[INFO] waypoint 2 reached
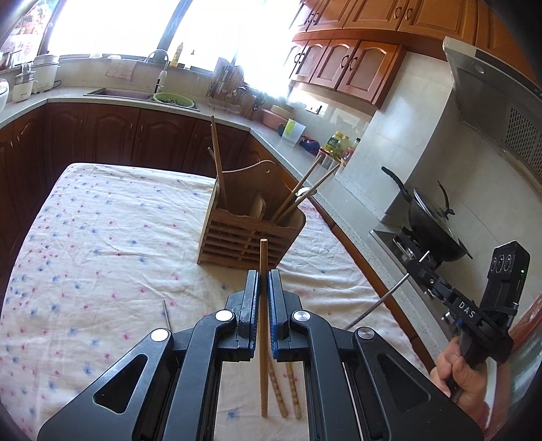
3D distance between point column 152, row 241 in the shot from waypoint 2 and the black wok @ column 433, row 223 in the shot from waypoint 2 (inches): 29.9
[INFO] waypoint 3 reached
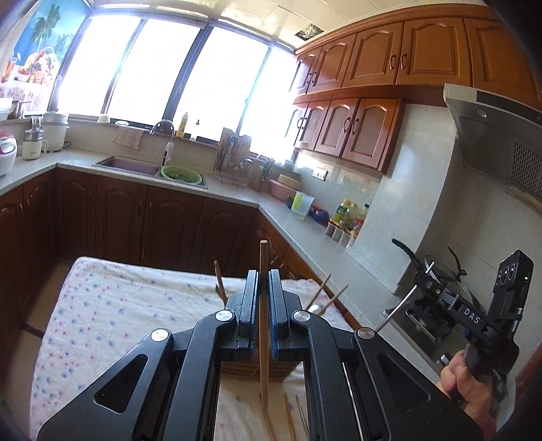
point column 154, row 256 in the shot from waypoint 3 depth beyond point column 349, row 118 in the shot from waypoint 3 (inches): 8.3
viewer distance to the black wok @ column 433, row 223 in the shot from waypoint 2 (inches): 19.6
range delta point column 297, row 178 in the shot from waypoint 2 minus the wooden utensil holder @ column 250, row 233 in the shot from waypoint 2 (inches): 20.6
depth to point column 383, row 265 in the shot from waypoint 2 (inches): 19.7
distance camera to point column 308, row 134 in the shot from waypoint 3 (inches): 58.5
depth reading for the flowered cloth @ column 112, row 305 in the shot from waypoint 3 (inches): 13.6
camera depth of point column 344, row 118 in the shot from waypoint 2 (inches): 50.8
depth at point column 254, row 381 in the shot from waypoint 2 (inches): 8.5
